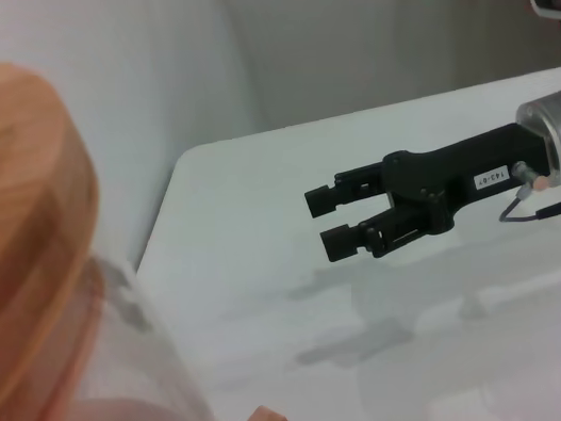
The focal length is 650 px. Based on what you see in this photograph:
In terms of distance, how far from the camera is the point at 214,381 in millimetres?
433

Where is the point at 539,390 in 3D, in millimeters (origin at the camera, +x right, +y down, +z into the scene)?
(144, 100, 367)

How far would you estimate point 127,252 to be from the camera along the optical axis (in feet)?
1.88

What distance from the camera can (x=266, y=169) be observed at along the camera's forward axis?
24.21 inches

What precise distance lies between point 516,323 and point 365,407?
10.8cm

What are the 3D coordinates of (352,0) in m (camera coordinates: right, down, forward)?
(0.101, -0.292, 0.900)

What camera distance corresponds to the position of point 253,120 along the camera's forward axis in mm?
989

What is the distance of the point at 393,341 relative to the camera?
1.377 feet

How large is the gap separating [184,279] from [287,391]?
15.0 cm

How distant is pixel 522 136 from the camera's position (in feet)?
1.22

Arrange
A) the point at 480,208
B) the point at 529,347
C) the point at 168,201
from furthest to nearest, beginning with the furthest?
the point at 168,201
the point at 480,208
the point at 529,347

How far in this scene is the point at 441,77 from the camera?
0.99 m

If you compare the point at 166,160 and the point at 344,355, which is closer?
the point at 344,355

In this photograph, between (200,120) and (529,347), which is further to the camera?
(200,120)

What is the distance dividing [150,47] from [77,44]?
0.15m

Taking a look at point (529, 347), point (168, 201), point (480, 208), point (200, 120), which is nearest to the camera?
point (529, 347)

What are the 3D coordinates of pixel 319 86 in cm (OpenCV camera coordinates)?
(5.9, -18.6, 97.3)

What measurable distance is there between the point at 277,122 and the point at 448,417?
68.7cm

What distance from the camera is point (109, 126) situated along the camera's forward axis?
1.880 ft

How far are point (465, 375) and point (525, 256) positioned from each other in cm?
10.6

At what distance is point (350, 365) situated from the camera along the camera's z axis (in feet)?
1.36

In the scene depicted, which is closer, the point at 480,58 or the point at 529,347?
the point at 529,347

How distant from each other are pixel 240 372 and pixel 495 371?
16.0cm
